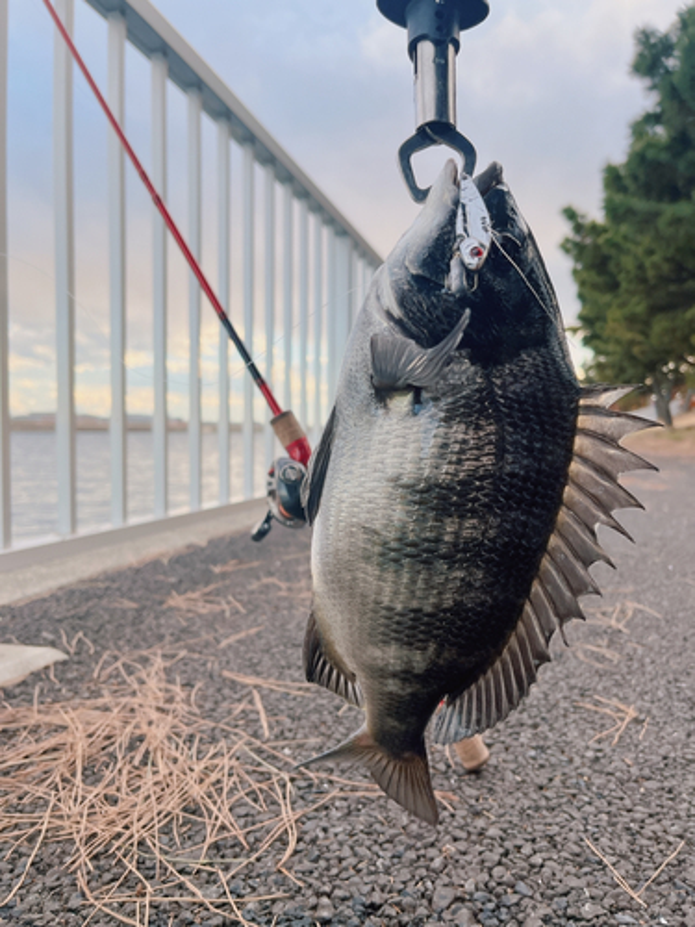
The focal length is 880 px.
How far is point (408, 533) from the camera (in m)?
0.602
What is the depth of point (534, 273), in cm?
60.9
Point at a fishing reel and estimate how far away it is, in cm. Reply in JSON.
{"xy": [282, 497], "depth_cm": 78.8}
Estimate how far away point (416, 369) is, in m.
0.591
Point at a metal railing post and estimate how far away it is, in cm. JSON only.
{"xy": [115, 273], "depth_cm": 164.9}
